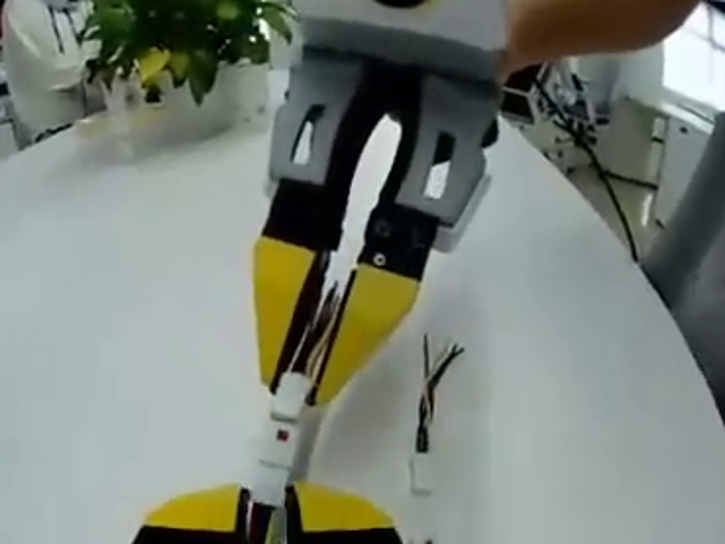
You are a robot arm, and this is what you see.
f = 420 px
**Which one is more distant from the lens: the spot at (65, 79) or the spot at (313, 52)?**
the spot at (65, 79)

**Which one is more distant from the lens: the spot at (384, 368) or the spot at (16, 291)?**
the spot at (16, 291)

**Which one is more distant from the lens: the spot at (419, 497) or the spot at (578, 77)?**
the spot at (578, 77)

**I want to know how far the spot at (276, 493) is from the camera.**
0.110 m

